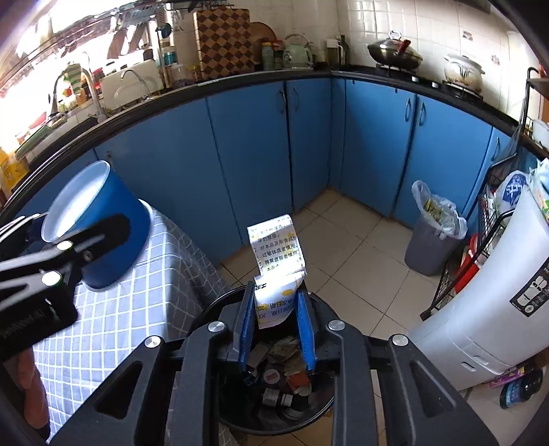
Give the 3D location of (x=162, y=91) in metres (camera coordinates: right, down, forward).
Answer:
(-0.550, -0.694, 0.754)

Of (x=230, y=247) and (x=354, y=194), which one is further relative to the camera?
(x=354, y=194)

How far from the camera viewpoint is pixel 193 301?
0.302 metres

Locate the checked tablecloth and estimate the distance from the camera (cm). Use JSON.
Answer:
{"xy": [144, 309], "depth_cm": 21.4}

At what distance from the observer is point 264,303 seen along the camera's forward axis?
10.6 centimetres

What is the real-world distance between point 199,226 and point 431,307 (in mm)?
993

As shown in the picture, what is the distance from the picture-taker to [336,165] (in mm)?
1221

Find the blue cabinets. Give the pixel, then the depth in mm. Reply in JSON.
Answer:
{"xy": [240, 154], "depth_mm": 767}

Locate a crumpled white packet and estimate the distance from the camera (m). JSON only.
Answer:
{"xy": [276, 261], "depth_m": 0.131}

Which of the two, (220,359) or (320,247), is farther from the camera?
(320,247)

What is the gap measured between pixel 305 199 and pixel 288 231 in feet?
3.705

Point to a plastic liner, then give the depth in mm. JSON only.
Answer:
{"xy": [449, 220], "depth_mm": 662}

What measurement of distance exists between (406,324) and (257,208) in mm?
862

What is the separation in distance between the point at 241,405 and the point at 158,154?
0.699 meters

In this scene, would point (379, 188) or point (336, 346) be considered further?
point (379, 188)

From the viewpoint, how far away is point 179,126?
54.2 cm

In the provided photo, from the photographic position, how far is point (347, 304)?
32.15 inches

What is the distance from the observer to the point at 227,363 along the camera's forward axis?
0.203ft

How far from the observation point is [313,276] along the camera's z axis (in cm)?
93.7

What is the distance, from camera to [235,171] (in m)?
0.789

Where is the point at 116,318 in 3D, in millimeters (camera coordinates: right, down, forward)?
(-208, 112, 204)
